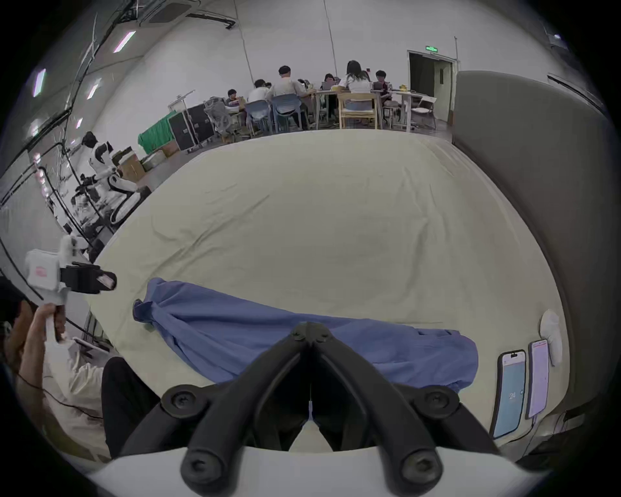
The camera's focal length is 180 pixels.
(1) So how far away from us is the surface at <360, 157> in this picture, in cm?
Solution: 68.7
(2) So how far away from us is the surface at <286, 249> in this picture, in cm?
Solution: 39.9
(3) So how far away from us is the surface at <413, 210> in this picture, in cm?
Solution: 42.9
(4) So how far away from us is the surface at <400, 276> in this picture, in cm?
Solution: 31.4
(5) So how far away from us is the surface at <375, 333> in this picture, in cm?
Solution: 22.5
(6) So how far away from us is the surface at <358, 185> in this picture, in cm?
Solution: 53.3
